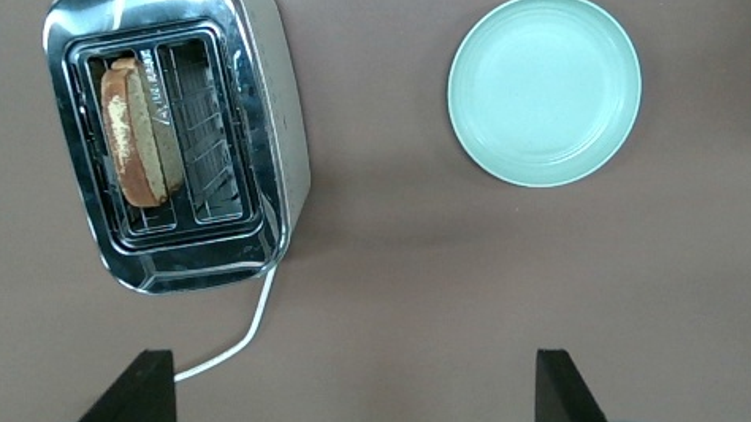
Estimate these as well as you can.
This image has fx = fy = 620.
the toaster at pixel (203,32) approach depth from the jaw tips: 0.288 metres.
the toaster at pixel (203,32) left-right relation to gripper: Left.
